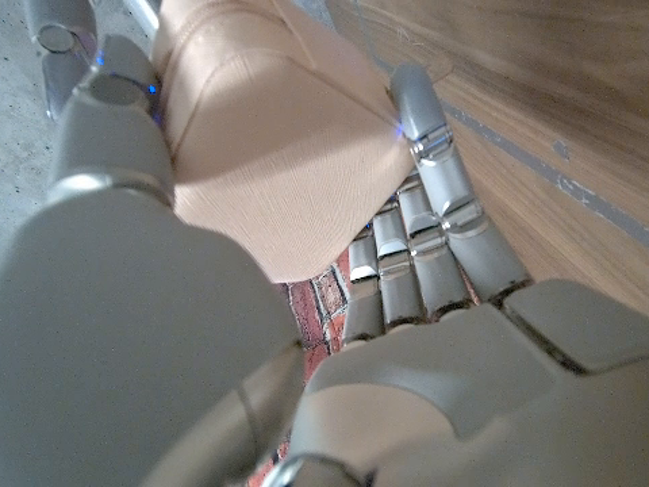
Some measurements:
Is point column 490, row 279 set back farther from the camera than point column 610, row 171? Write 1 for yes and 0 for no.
0
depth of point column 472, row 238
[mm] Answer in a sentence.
From the viewpoint of this photo, point column 472, row 238 is 93 mm away.
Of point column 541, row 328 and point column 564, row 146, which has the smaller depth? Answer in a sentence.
Of point column 541, row 328 and point column 564, row 146, nearest the camera position is point column 541, row 328.
